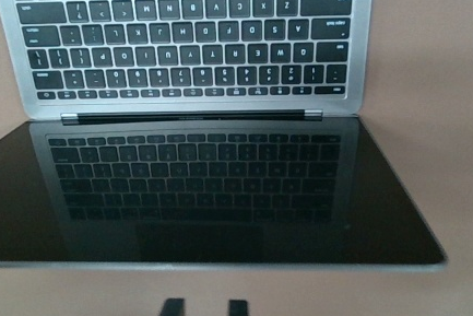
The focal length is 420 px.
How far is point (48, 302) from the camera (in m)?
0.489
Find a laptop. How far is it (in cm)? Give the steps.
Location: (157, 13)
Edge pixels: (0, 15), (369, 15)
Apparent size = 369 - 0 = 369 px
Physical size ~ 30.4 cm
Depth = focal length * physical size / apparent size = 420 * 30.4 / 369 = 34.6 cm
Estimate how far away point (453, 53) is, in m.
0.354
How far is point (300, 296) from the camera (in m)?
0.472
